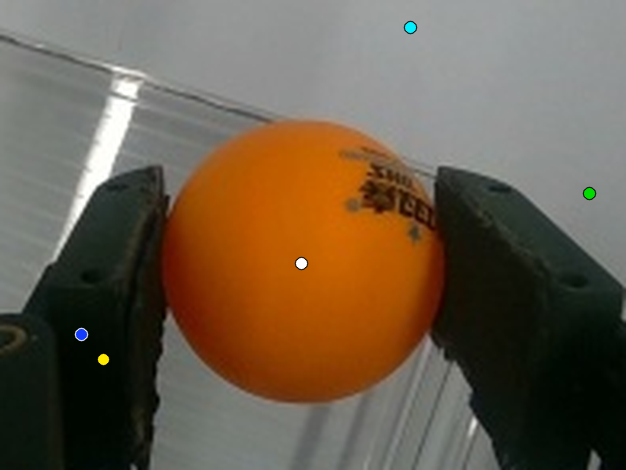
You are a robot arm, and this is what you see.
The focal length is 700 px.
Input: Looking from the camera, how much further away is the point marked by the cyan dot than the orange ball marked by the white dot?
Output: 16.4 centimeters
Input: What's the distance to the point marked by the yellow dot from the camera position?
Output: 7.0 centimeters
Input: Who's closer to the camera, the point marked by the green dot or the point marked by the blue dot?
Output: the point marked by the blue dot
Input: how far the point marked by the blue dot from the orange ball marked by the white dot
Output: 2.4 centimeters
